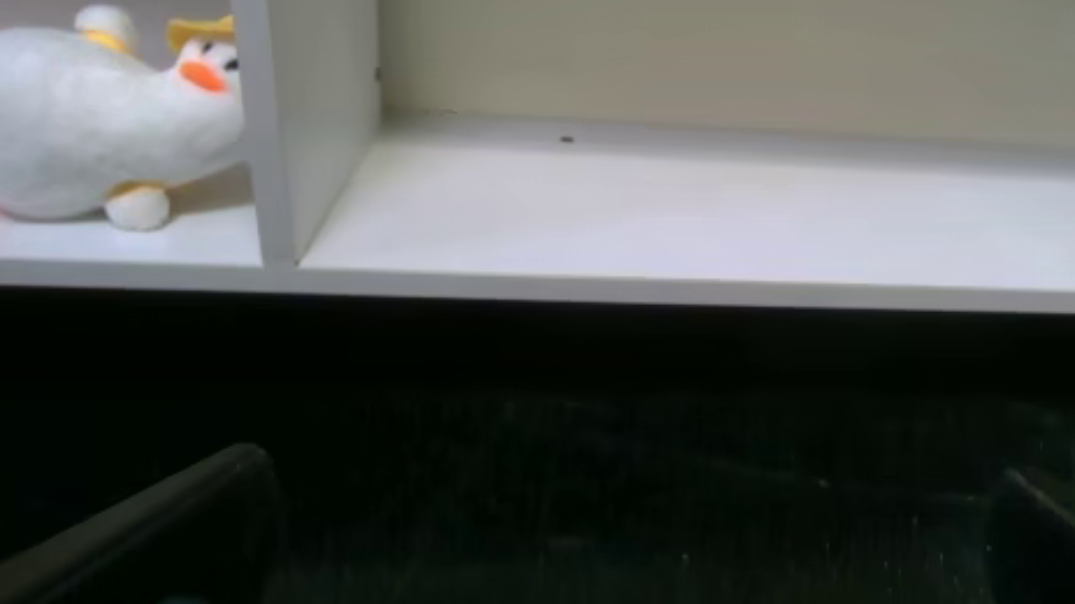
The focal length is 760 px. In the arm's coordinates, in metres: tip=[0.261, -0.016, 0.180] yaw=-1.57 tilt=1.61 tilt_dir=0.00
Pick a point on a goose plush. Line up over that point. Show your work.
Goose plush: at (77, 135)
Spot straight below the gripper: below the image
Offset right in the image: about -0.217 m
Offset up in the image: about 0.195 m
Image right, in the arm's axes = (cos(yaw), sin(yaw)) = (cos(-1.57), sin(-1.57)) = (0.001, -1.000)
Image up, in the arm's axes = (-sin(yaw), cos(yaw)) = (1.000, 0.001)
Move = offset right * image right + offset up * image up = -0.217 * (0.001, -1.000) + 0.195 * (1.000, 0.001) = (0.195, 0.217) m
Goal = tip + move = (0.261, -0.016) + (0.195, 0.217) = (0.456, 0.201) m
Distance to move = sqrt(0.195^2 + 0.217^2) = 0.292 m
Already lined up (within 0.02 m)? 0.292 >= 0.02, so no
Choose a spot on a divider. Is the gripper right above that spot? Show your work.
Divider: at (300, 40)
Spot straight below the gripper: below the image
Offset right in the image: about -0.143 m
Offset up in the image: about 0.232 m
Image right, in the arm's axes = (cos(yaw), sin(yaw)) = (cos(-1.57), sin(-1.57)) = (0.001, -1.000)
Image up, in the arm's axes = (-sin(yaw), cos(yaw)) = (1.000, 0.001)
Move = offset right * image right + offset up * image up = -0.143 * (0.001, -1.000) + 0.232 * (1.000, 0.001) = (0.232, 0.143) m
Goal = tip + move = (0.261, -0.016) + (0.232, 0.143) = (0.493, 0.127) m
Distance to move = sqrt(0.232^2 + 0.143^2) = 0.273 m
Lined up (within 0.02 m)? 0.273 >= 0.02, so no
